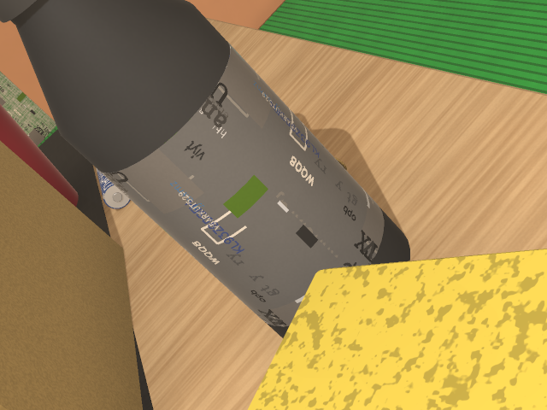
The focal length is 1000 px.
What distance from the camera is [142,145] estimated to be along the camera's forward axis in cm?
27.4

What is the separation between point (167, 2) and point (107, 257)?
0.197 meters

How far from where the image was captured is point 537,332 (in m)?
0.216

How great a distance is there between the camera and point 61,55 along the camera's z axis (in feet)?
0.880

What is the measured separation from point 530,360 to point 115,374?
199 millimetres

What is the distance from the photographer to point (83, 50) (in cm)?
26.6

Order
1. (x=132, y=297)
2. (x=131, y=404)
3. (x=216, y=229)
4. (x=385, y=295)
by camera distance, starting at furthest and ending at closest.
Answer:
(x=132, y=297), (x=131, y=404), (x=216, y=229), (x=385, y=295)

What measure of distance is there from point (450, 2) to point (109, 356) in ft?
5.854

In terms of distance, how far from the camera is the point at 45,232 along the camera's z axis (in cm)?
41.3

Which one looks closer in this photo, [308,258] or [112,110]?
[112,110]

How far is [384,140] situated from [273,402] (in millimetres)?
152

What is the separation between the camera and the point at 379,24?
220.2 centimetres

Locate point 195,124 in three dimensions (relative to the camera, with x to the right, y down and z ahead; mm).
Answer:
(-21, -22, 274)

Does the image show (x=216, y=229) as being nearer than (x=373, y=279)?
No

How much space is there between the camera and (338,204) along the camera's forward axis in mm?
304

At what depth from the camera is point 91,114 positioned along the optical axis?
271 mm

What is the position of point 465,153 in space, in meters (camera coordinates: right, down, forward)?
(0.066, -0.018, 0.344)

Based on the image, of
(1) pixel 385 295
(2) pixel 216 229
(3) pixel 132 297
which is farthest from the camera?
(3) pixel 132 297

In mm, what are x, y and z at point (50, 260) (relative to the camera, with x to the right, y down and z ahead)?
(-88, 22, 397)

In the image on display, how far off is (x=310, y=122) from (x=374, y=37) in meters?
1.778

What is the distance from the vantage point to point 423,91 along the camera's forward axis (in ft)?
1.282

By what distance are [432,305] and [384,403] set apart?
28 millimetres
